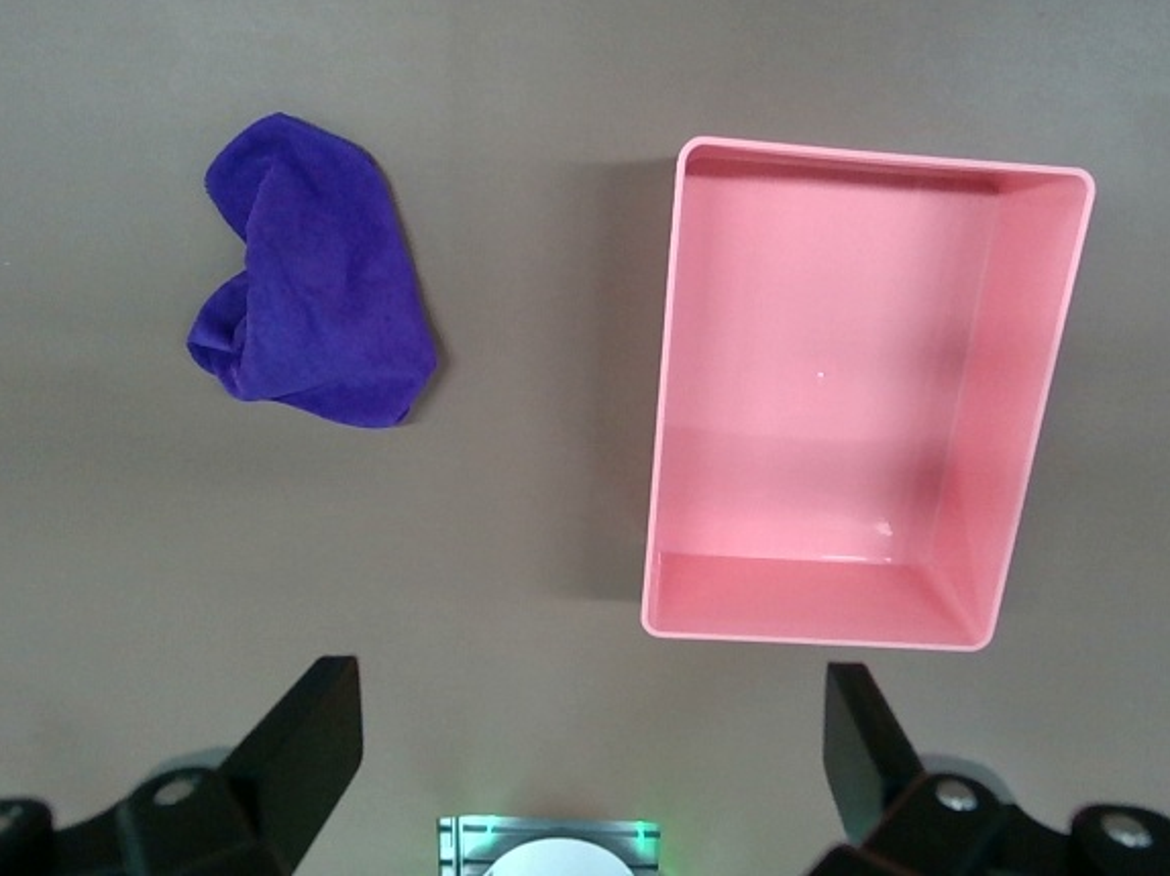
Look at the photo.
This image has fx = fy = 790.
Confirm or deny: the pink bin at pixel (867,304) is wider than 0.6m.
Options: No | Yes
No
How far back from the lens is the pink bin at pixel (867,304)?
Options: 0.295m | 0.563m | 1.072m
0.563m
